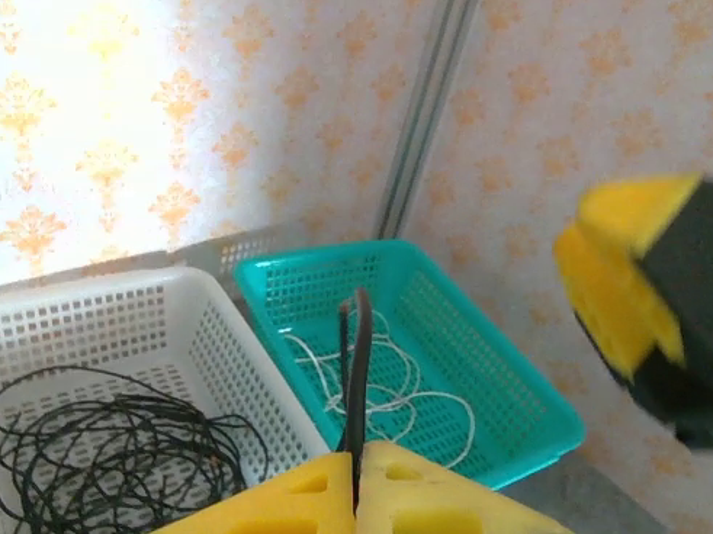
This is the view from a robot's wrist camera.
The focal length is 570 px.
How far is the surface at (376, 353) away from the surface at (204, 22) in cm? 43.1
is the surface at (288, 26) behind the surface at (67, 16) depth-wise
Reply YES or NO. YES
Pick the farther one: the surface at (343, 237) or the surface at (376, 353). surface at (343, 237)
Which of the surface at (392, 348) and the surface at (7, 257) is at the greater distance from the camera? surface at (392, 348)
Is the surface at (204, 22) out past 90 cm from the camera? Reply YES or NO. NO
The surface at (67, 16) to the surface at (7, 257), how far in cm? 23.1
